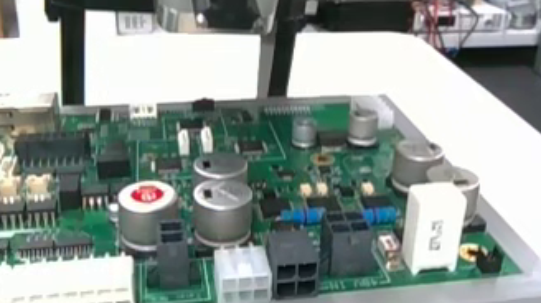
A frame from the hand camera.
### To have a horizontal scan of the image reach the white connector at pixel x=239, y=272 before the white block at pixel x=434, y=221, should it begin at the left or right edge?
left

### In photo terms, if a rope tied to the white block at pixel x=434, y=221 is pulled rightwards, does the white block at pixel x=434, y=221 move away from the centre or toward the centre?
away from the centre

